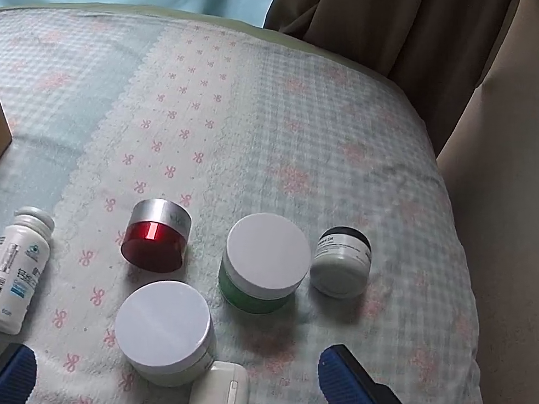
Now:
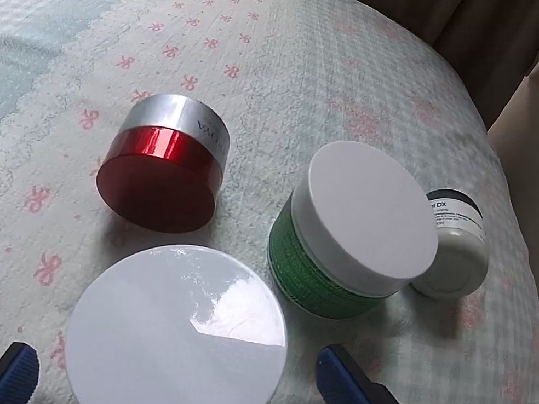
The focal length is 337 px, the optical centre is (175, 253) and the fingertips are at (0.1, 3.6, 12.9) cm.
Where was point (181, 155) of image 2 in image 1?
[162, 237]
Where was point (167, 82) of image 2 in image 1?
[156, 172]
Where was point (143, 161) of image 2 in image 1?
[143, 241]
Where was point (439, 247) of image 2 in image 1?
[321, 268]
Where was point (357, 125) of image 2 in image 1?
[289, 183]
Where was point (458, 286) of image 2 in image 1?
[347, 290]
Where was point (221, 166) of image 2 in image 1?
[185, 237]
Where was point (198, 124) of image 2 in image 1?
[170, 217]
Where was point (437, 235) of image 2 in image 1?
[317, 262]
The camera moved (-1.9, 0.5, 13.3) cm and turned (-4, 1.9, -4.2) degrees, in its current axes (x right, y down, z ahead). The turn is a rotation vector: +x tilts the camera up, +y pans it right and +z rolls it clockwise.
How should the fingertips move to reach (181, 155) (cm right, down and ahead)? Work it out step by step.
Match in image 1: (162, 237)
Lens distortion: small
Without the rotation = (162, 237) rotated by (4, -1.9, 4.2) degrees = (153, 212)
Disparity in y = 212 - 155 = 57 px
Pixels from centre = 212 - 253 = -41 px
Depth = (focal length · move down - pixels from centre · move ahead) / disparity = (337 · 0.5 - (-41) · 13.3) / 57 = (168.5 - (-545.3)) / 57 = 713.8 / 57 = 12.5 cm
Right of the camera = (x - centre x) · depth / focal length = (181 - 175) · 12.5 / 337 = 0.2 cm
Down from the camera = (y - centre y) · depth / focal length = (155 - 253) · 12.5 / 337 = -3.6 cm
From the fingertips = (right, down, depth) - fingertips = (0.2, -3.6, 12.5) - (0.1, 3.6, 12.9) = (0.1, -7.2, -0.4) cm
If I closed now, would that point be between the fingertips? no
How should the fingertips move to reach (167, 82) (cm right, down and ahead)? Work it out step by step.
Match in image 1: (156, 172)
Lens distortion: too large to triangulate
Estimated depth ≈ 20.4 cm
Right of the camera ≈ -0.5 cm
Down from the camera ≈ -11.4 cm
From the fingertips = (right, down, depth) - fingertips = (-0.5, -11.4, 20.4) - (0.1, 3.6, 12.9) = (-0.6, -15.0, 7.5) cm
If I closed now, would that point be between the fingertips? no
